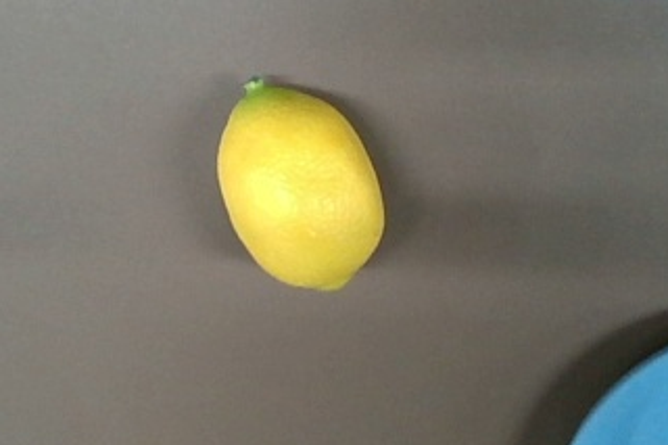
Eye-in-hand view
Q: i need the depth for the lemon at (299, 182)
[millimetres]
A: 315 mm.
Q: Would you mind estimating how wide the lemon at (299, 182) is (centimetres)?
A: 7.2 cm.
